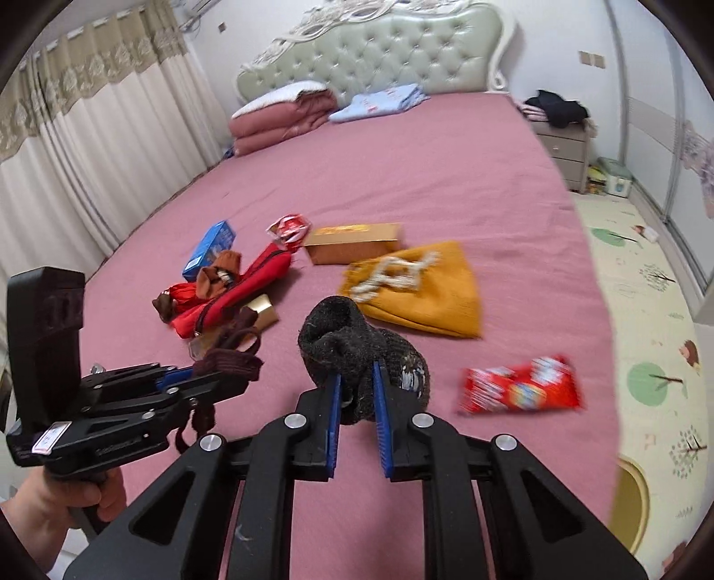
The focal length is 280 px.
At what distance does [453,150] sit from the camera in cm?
55.1

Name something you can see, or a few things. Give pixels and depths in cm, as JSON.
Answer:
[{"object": "crumpled red-white wrapper", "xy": [290, 227], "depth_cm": 42.2}, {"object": "gold box", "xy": [354, 243], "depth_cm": 32.1}, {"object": "blue box", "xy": [209, 243], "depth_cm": 45.2}, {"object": "red snack wrapper", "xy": [520, 386], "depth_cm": 16.6}, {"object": "red pencil case", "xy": [241, 290], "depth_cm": 30.0}, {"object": "mustard drawstring bag", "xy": [419, 290], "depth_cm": 24.8}]

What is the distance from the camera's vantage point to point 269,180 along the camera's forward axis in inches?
30.76

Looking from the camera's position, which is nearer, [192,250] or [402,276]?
[402,276]

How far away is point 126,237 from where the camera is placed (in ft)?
4.693

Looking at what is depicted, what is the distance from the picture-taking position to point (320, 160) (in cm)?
76.3

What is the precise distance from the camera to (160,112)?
1.367 metres

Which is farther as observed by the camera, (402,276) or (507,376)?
(402,276)

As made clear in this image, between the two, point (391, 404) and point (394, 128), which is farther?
point (394, 128)

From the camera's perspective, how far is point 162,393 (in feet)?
0.383

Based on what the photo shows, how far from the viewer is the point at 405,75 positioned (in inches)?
48.71

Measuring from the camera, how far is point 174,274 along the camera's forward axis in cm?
51.9

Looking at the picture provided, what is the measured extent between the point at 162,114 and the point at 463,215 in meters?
2.408

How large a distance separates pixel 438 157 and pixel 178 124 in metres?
2.230

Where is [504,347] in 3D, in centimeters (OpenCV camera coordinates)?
(13.0, 4.2, 21.1)

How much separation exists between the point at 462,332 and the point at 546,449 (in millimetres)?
125

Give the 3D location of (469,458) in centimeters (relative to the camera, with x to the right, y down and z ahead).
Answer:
(3.3, 4.6, 6.4)

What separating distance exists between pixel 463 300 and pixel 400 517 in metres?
0.185
